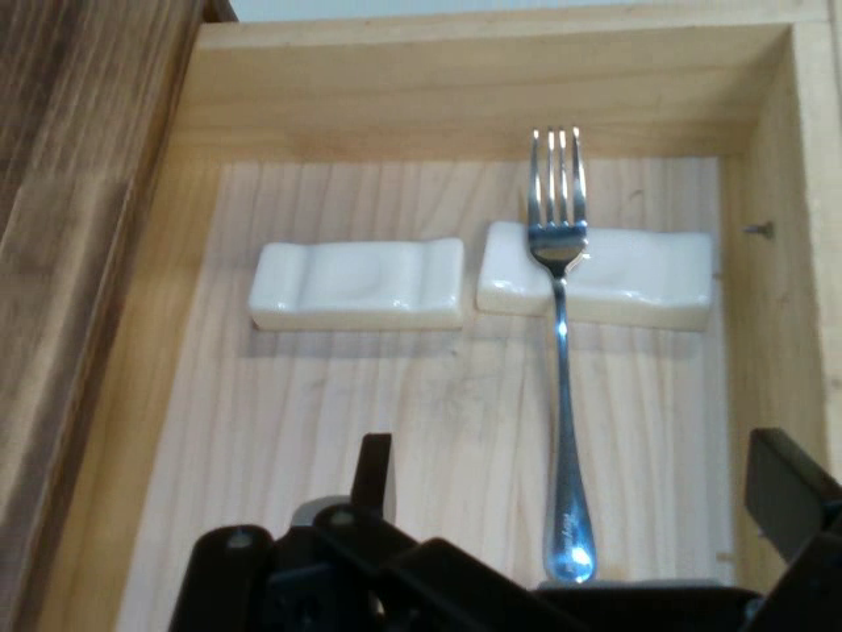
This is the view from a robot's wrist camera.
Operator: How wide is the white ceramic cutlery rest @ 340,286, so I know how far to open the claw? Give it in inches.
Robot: 1.7 inches
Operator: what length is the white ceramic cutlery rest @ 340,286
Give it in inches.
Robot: 4.1 inches
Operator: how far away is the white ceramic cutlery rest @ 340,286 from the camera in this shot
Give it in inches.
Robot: 15.1 inches
